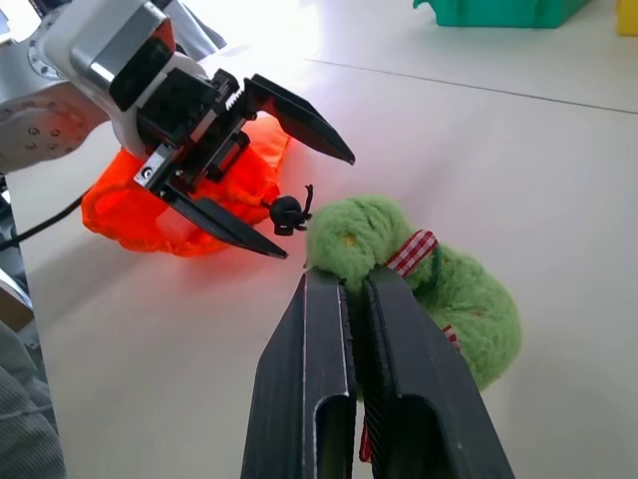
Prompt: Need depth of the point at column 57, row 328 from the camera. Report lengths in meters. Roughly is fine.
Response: The depth is 0.28 m.

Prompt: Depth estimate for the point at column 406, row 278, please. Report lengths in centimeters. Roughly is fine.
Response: I'd say 10 cm.

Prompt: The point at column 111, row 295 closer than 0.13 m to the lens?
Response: No

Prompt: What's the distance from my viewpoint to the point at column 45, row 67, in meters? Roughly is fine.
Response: It's about 0.22 m away.

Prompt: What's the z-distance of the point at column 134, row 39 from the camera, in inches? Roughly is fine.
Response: Approximately 7 in.

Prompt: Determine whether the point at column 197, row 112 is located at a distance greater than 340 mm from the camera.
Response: No

